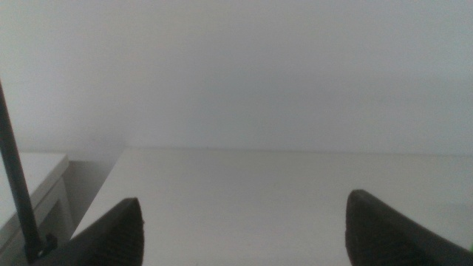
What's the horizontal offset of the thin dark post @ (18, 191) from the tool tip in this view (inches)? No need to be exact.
11 inches to the left.
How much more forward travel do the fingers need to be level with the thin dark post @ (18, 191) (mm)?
273 millimetres.
